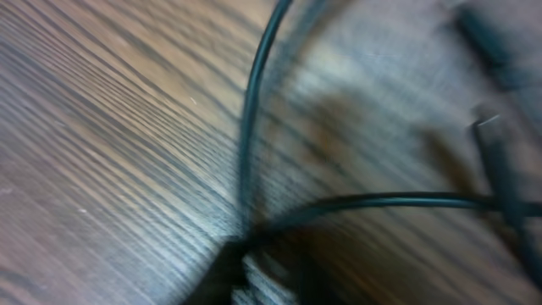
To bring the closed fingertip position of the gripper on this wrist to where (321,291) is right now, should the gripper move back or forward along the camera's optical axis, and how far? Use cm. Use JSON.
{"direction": "back", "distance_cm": 3.3}

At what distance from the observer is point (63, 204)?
126mm

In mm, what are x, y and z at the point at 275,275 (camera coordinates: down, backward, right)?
(49, -108, 3)

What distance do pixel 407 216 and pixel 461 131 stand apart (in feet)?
0.11

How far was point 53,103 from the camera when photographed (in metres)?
0.12

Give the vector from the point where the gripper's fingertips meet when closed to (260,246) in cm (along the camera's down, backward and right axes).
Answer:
(0.3, -1.4, -0.3)

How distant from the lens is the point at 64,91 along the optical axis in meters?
0.12

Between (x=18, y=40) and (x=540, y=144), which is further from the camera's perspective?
(x=18, y=40)

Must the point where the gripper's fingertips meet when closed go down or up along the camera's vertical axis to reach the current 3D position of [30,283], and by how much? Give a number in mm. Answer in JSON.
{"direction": "down", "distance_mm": 29}

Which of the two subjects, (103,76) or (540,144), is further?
(103,76)

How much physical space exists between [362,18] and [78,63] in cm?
12.0

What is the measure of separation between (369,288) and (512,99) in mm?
82

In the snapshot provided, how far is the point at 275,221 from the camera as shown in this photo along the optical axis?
10.7cm

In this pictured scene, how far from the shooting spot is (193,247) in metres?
0.11

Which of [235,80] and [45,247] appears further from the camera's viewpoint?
[45,247]

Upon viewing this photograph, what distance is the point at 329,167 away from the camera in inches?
4.02

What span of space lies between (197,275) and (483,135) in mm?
120

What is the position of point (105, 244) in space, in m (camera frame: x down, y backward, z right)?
(0.042, -0.122, -0.073)

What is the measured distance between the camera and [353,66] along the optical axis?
9.9 cm

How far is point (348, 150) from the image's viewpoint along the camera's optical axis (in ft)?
0.33

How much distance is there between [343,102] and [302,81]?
17 millimetres

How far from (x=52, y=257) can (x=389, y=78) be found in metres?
0.17

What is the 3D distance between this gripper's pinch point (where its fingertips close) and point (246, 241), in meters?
0.02

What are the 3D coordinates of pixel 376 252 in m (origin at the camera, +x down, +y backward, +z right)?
(0.037, -0.101, 0.040)

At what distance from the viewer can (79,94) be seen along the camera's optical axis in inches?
4.76
